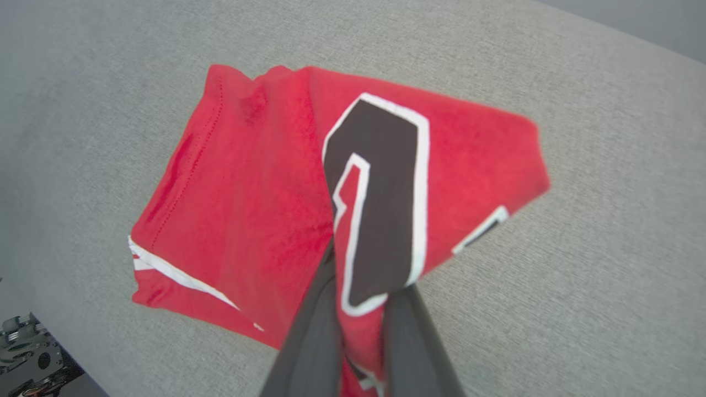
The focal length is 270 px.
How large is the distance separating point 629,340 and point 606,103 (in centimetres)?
17.2

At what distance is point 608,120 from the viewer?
199 millimetres

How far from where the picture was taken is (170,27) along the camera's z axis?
264 mm

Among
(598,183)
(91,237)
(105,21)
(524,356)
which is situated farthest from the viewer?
(105,21)

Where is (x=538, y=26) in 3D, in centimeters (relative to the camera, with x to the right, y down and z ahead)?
(17.0, -15.5, 23.8)

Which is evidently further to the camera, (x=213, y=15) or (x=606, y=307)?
(x=213, y=15)

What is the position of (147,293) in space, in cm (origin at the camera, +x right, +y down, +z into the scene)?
(-14.2, 6.8, 18.5)

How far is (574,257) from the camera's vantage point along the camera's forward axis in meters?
0.17

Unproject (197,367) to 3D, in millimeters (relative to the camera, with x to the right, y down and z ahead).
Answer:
(-108, 120, 185)

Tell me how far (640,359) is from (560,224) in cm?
9.2

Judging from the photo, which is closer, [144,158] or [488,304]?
[488,304]

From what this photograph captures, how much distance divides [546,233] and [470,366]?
0.10 m

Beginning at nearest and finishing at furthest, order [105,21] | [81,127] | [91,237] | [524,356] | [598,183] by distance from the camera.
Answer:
[524,356], [598,183], [91,237], [81,127], [105,21]

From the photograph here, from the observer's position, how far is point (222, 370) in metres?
0.18

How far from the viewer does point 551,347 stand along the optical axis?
0.16 m

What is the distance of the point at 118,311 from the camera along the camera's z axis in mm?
203

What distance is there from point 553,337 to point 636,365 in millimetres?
53

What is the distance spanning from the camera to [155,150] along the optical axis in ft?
0.74

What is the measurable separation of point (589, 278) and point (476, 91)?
152 mm

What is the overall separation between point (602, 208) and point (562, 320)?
0.08 metres

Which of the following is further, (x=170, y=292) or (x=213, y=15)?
(x=213, y=15)

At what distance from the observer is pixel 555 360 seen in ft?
0.51

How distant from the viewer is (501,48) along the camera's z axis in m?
0.23
